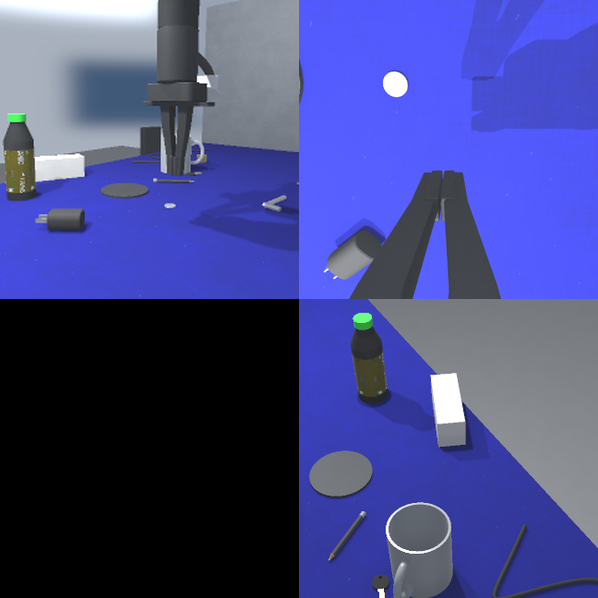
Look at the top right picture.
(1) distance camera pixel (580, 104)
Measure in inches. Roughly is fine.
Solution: 7 inches
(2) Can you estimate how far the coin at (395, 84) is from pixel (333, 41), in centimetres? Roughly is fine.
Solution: 5 centimetres
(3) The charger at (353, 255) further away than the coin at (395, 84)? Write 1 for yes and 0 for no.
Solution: 1
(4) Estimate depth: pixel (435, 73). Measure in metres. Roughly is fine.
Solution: 0.18 metres
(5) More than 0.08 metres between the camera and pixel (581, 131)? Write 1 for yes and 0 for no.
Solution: 1
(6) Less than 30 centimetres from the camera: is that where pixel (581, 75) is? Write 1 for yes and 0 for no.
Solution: 1
